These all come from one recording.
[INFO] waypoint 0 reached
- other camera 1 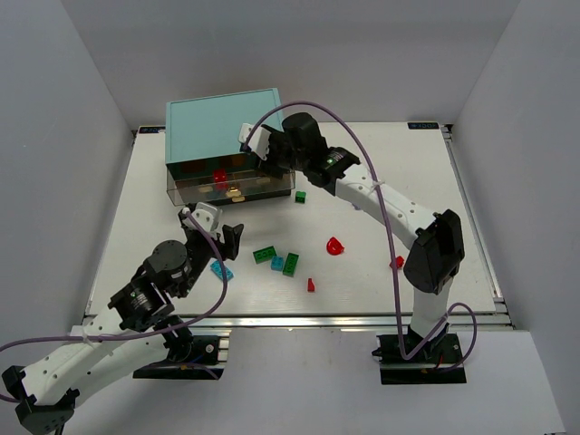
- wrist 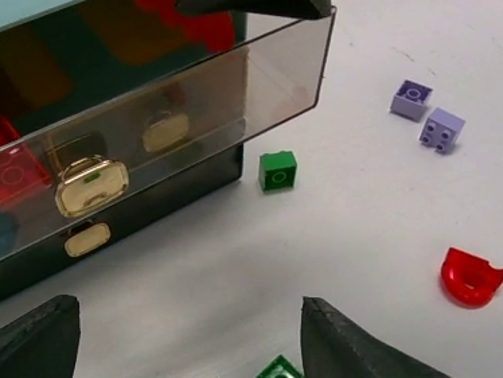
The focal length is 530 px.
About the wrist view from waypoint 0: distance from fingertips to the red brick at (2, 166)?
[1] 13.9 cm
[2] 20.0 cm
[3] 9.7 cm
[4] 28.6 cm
[1]
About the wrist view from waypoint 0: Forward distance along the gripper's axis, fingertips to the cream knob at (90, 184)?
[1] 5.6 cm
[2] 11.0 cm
[2]
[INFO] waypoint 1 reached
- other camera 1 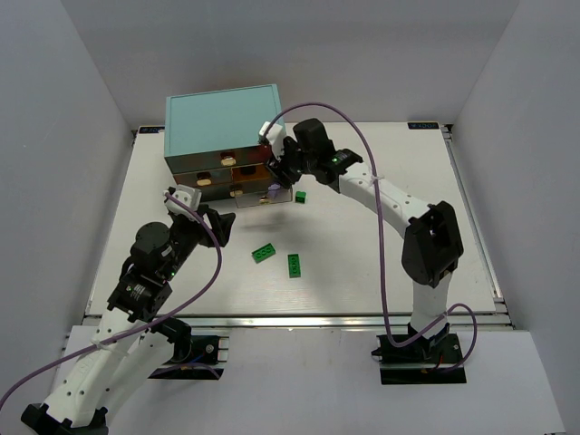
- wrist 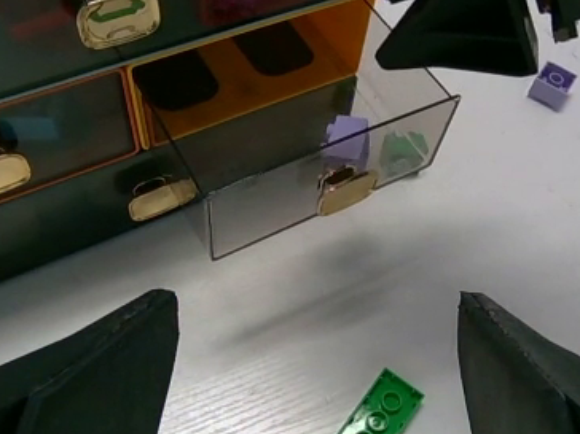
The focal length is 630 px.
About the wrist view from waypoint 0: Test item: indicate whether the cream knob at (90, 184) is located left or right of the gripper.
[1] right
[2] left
[2]
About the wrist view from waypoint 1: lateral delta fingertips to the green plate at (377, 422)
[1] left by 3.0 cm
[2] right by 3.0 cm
[2]
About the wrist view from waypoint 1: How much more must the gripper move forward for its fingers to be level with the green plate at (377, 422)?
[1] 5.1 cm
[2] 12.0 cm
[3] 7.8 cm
[3]
